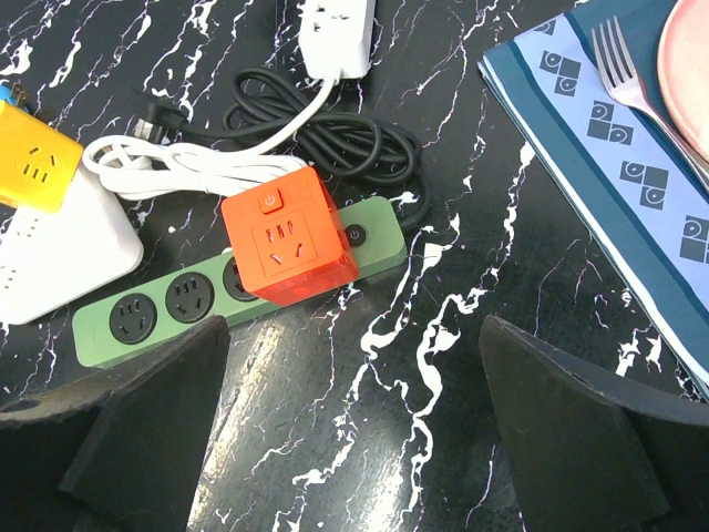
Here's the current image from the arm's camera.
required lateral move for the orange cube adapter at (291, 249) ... left
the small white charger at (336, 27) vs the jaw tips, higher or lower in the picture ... higher
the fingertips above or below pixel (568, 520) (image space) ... above
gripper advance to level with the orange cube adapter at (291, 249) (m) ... 0.081
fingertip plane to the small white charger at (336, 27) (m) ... 0.264
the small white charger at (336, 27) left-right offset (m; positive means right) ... -0.014
